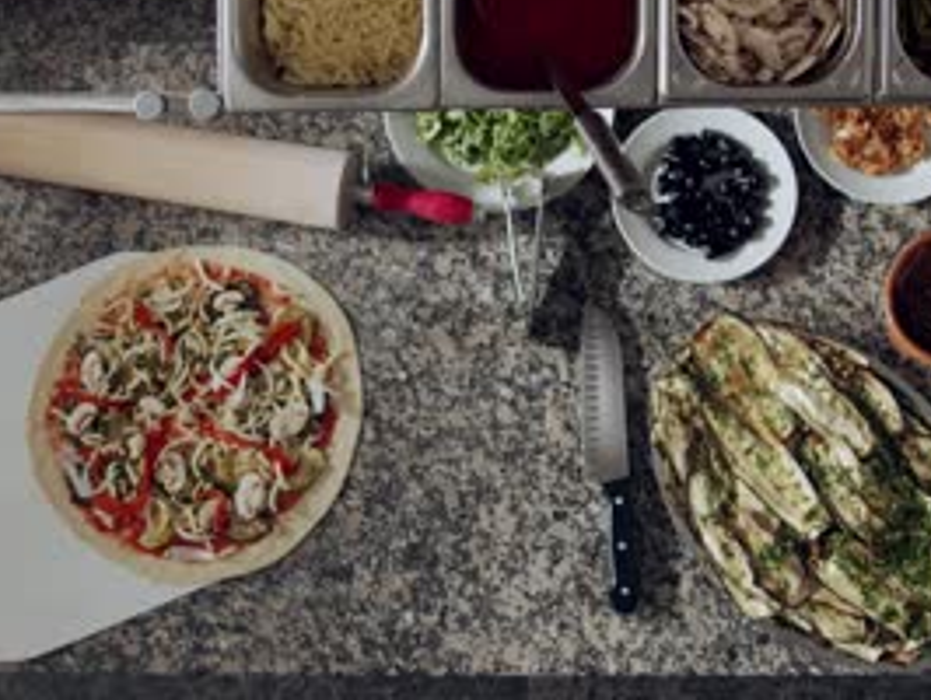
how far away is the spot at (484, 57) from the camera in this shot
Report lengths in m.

about 2.02 meters

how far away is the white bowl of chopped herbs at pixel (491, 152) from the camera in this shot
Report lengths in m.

about 2.33 meters

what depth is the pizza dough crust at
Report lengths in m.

about 2.36 meters

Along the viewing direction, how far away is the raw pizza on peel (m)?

about 2.37 meters

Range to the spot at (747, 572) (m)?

about 2.31 meters

